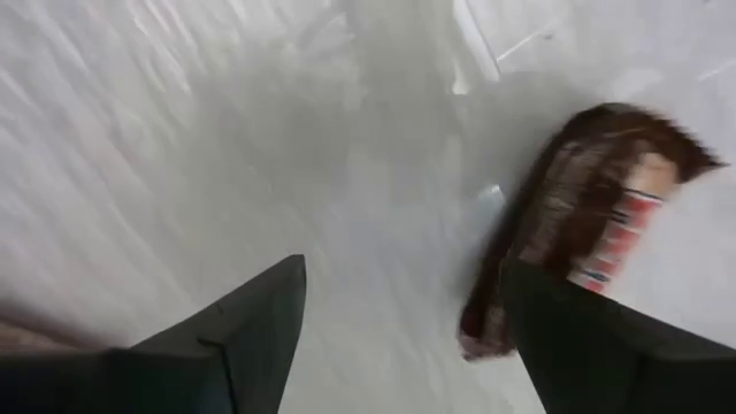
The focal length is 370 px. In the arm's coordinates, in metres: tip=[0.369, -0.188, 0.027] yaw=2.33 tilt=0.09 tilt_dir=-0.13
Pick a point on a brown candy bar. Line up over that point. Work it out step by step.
Brown candy bar: pixel (619, 159)
Spot straight below the gripper: (404, 226)
Gap right in the picture: about 0.056 m
Gap up in the picture: about 0.033 m
Picture right, in the arm's axes = (cos(yaw), sin(yaw)) = (cos(2.33), sin(2.33)) = (-0.688, 0.725)
Picture up, in the arm's axes = (-sin(yaw), cos(yaw)) = (-0.725, -0.688)
Move = gap right * picture right + gap up * picture up = 0.056 * (-0.688, 0.725) + 0.033 * (-0.725, -0.688) = (-0.062, 0.018) m
New position = tip + move = (0.369, -0.188) + (-0.062, 0.018) = (0.307, -0.170) m
Distance to move = sqrt((-0.062)^2 + 0.018^2) = 0.065 m
Lined up before the move (within 0.02 m)? 0.065 >= 0.02, so no
